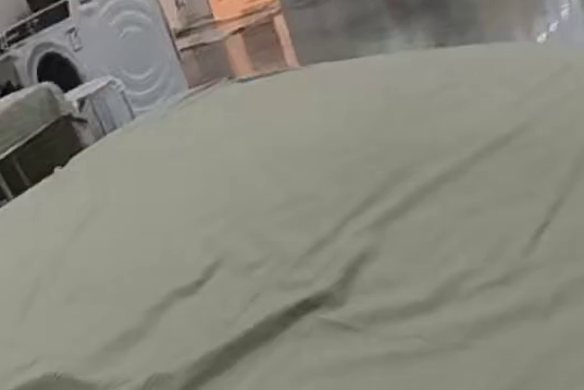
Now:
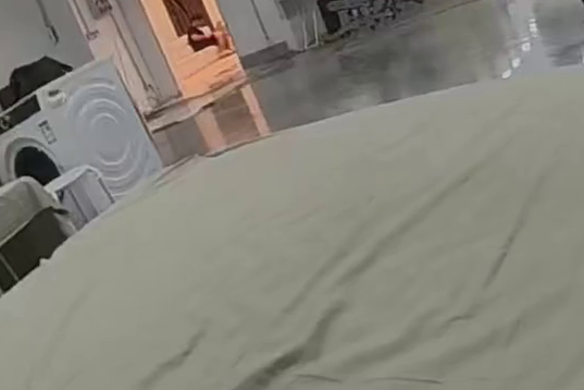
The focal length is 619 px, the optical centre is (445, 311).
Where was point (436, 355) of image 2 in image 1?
[470, 319]
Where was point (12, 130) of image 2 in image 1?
[39, 34]
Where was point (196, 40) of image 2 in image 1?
out of view
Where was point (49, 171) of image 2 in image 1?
[72, 79]
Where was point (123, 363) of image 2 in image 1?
[133, 285]
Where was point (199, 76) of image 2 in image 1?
[233, 0]
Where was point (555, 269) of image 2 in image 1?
out of view
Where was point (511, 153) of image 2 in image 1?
[559, 118]
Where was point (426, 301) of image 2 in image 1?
[463, 260]
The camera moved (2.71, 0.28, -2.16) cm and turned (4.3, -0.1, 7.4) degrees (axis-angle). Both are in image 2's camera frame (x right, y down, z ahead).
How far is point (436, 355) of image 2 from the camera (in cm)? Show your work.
In image 1: (470, 319)
Lens distortion: small
Corrected for the turn = (470, 319) rotated by (-4.3, 0.1, -7.4) degrees = (475, 362)
Parallax in x = 475 - 436 = 39 px
Pixels from centre = 475 - 445 = 30 px
Depth = (focal length * move right - pixels from centre * move ahead) / parallax = (619 * 2.71 - 30 * (-2.16)) / 39 = (1677.49 - (-64.8)) / 39 = 1742.29 / 39 = 44.7 cm
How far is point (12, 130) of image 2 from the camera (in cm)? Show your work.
In image 1: (39, 34)
Lens distortion: too large to triangulate
Depth by eye ≈ 239.9 cm
